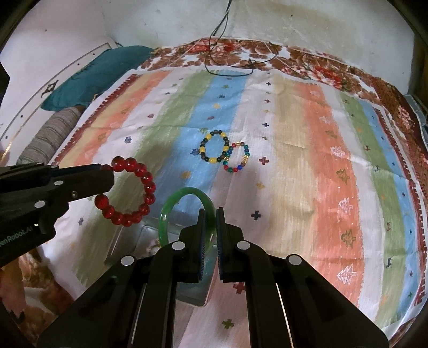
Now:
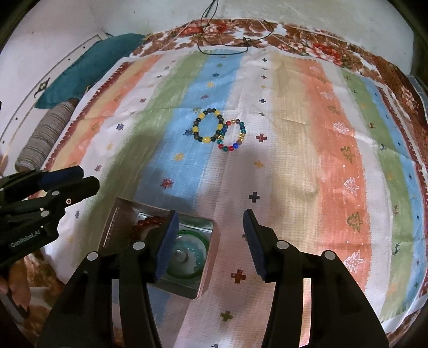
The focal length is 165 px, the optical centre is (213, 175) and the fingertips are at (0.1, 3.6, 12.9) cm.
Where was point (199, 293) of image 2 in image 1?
[206, 301]
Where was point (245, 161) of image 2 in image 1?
[247, 182]
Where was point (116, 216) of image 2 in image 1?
[124, 227]
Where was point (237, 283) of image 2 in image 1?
[239, 293]
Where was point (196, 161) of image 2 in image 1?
[202, 180]
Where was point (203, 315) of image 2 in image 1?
[204, 324]
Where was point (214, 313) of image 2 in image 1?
[215, 321]
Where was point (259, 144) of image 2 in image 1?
[262, 166]
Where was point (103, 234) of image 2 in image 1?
[112, 243]
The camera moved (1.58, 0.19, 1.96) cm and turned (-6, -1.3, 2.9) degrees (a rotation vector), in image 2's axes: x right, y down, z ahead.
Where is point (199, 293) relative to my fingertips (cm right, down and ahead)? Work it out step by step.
In image 1: (206, 301)
Lens distortion: too large to triangulate
Depth: about 13.3 cm
Right of the camera: about -1.4 cm
Down from the camera: about 11.8 cm
From the fingertips = (right, down, depth) - fingertips = (-1.4, 11.8, 13.3) - (0.1, 3.6, 12.9) = (-1.5, 8.2, 0.4) cm
Between the fingers? no
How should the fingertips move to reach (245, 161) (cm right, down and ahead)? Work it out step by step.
In image 1: (247, 182)
Lens distortion: small
With the camera's turn undone = (247, 182) rotated by (6, 1.3, -2.9) degrees = (251, 163)
Shift in x = 251 - 245 = 6 px, too small to triangulate
Depth: about 26.7 cm
Right of the camera = (x - centre x) * depth / focal length = (245 - 213) * 26.7 / 165 = 5.2 cm
Down from the camera = (y - centre y) * depth / focal length = (161 - 175) * 26.7 / 165 = -2.3 cm
From the fingertips = (right, down, depth) - fingertips = (5.2, -2.3, 26.7) - (0.1, 3.6, 12.9) = (5.1, -5.9, 13.8) cm
Between the fingers? no
